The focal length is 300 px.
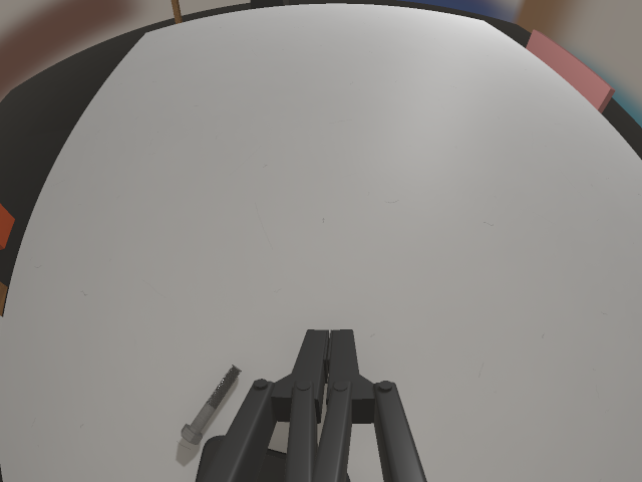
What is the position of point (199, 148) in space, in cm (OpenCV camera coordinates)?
(-10.0, -7.4, 22.2)

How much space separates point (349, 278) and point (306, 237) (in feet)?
0.118

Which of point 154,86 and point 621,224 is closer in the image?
point 621,224

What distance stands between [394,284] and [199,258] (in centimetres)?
11.4

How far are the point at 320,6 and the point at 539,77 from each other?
425mm

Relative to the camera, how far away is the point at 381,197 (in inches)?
7.62

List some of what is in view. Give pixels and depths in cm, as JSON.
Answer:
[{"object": "bolt", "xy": [209, 408], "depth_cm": 11.8}]

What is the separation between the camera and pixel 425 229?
7.08 inches

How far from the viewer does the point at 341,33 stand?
0.367m

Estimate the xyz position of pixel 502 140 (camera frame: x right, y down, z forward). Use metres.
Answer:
(0.170, -0.096, 0.236)

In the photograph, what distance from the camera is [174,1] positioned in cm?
119.6

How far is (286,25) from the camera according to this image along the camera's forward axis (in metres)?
0.389

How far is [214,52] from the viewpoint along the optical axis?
0.334 meters

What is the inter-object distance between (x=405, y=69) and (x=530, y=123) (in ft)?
0.516

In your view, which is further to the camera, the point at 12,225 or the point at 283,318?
the point at 12,225

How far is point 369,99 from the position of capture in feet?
0.851

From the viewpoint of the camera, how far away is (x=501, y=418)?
0.383 ft
